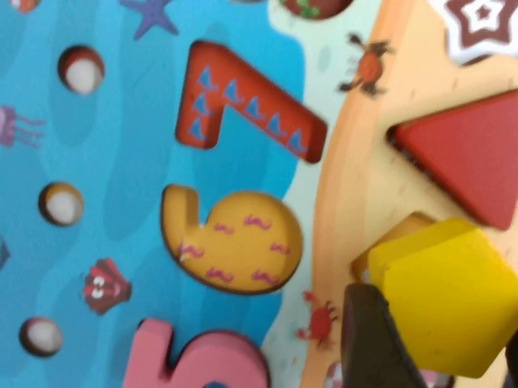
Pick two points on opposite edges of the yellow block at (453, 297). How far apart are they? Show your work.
Real size ≈ 3.6 cm
Endpoints: (418, 231), (489, 365)
Size in pixels = √((489 − 418)² + (365 − 231)²) = 152 px
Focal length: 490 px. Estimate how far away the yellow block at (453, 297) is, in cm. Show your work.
Distance from the camera = focal length × real size / size in pixels = 490 × 3.6 / 152 = 11.6 cm
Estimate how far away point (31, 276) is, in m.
0.14
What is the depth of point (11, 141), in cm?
13.9
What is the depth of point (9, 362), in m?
0.15
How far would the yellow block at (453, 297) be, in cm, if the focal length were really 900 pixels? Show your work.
Distance from the camera = focal length × real size / size in pixels = 900 × 3.6 / 152 = 21.3 cm
